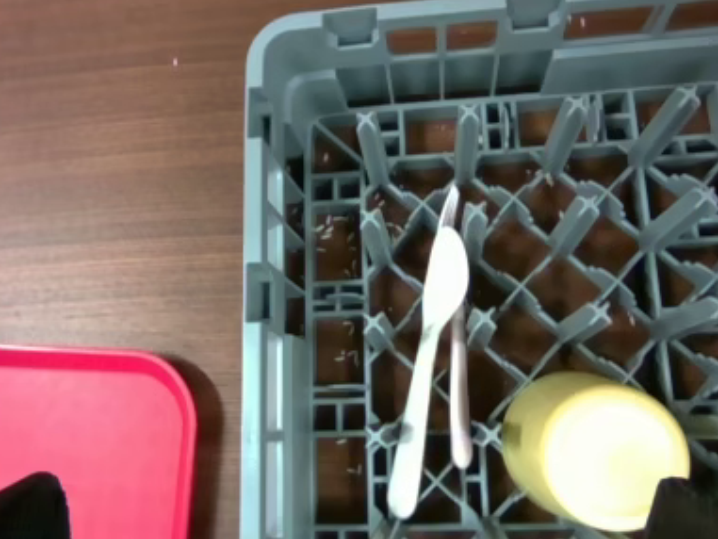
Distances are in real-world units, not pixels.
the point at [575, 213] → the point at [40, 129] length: 379 mm
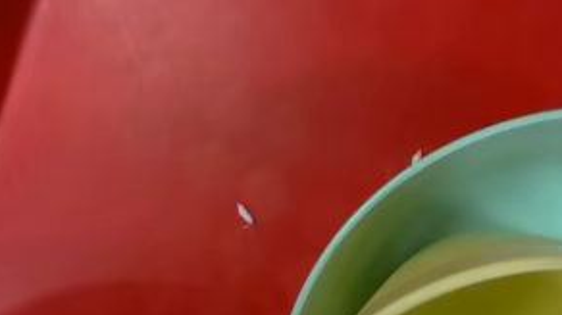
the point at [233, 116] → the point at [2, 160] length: 72 mm
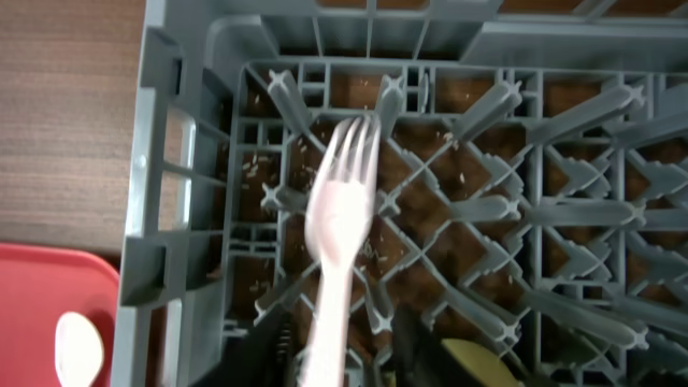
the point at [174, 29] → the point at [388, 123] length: 118 mm
